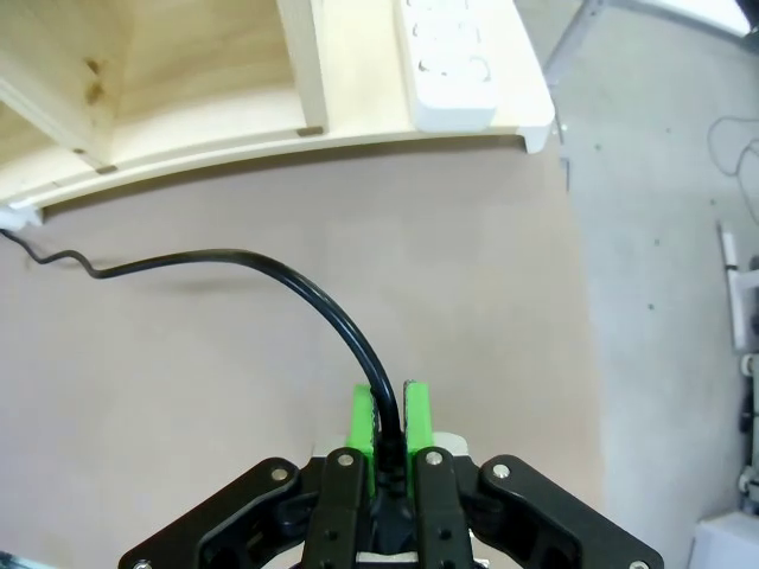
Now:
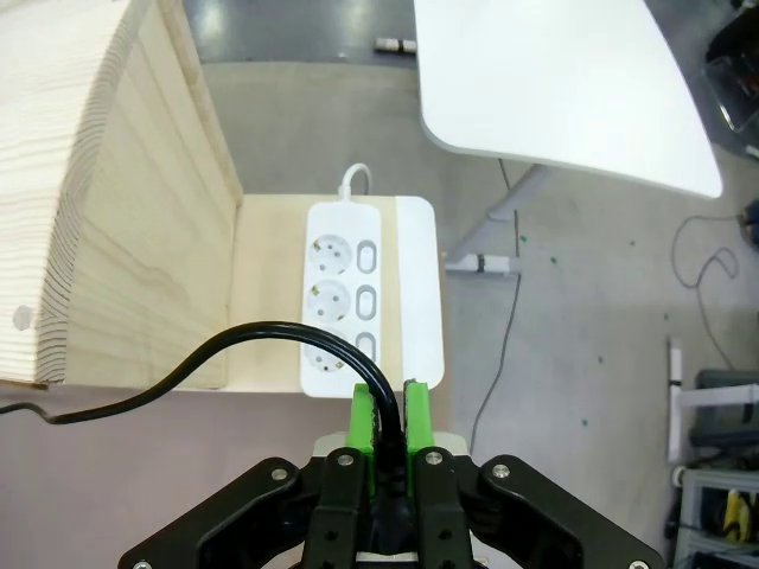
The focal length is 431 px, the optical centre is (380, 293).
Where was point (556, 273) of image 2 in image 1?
[602, 158]
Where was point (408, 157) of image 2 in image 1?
hidden
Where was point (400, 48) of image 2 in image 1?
out of view
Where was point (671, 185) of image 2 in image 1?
[704, 15]
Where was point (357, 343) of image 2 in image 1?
[472, 61]
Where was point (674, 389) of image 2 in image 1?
[731, 273]
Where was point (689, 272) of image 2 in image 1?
[727, 160]
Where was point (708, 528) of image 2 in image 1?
out of view
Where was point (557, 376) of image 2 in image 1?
[619, 259]
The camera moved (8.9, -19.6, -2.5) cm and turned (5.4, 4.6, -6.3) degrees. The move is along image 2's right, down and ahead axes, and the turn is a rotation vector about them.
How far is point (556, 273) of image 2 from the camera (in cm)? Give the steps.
Match in image 1: (602, 158)
Lens distortion: too large to triangulate
Estimated depth ≈ 149.0 cm
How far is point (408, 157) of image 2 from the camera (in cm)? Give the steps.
Match in image 1: hidden, so can't triangulate
Estimated depth ≈ 153.7 cm
